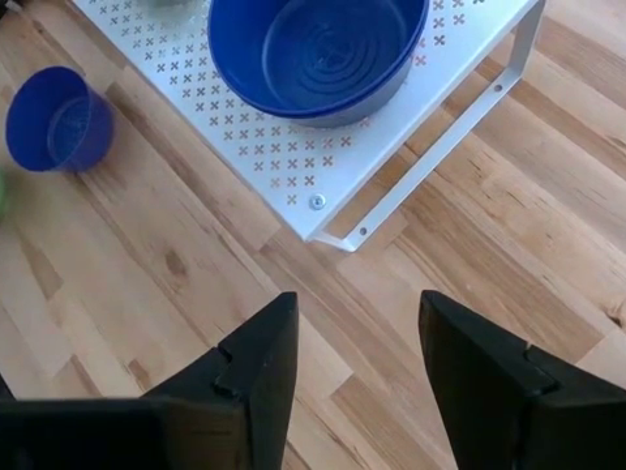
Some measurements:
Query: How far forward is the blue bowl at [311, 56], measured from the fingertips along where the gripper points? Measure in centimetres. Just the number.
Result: 18.6
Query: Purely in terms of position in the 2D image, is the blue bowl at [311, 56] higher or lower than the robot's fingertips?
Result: higher
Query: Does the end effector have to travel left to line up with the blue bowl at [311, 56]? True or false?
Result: true
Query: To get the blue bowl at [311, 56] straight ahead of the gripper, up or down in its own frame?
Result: up
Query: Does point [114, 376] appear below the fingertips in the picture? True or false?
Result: true
